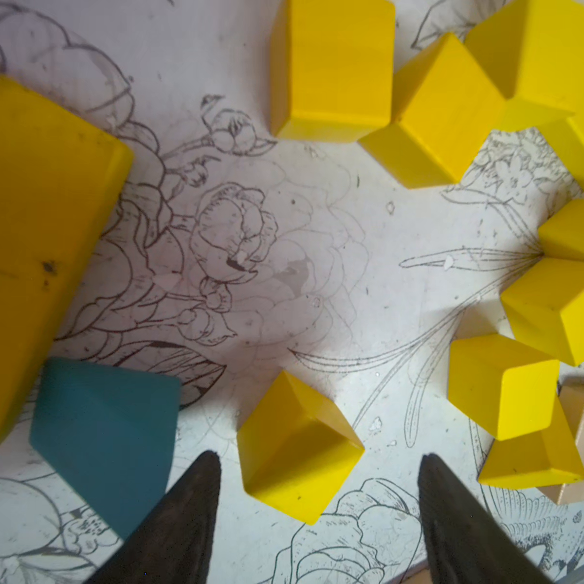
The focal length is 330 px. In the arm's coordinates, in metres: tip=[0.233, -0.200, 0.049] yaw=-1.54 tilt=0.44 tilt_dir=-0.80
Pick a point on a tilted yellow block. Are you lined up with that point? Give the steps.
Tilted yellow block: at (301, 449)
Spot straight below the gripper: (311, 448)
Gap right in the picture ≈ -0.003 m
Gap up in the picture ≈ 0.000 m
Picture right, in the arm's axes = (cos(yaw), sin(yaw)) = (cos(-1.54), sin(-1.54)) = (0.031, -1.000)
Picture up, in the arm's axes = (-sin(yaw), cos(yaw)) = (1.000, 0.031)
Move = gap right * picture right + gap up * picture up = -0.003 * (0.031, -1.000) + 0.000 * (1.000, 0.031) = (0.000, 0.003) m
Goal = tip + move = (0.233, -0.200) + (0.000, 0.003) = (0.233, -0.197) m
Distance to move = sqrt(0.000^2 + 0.003^2) = 0.003 m
Lined up (within 0.02 m)? 0.003 < 0.02, so yes
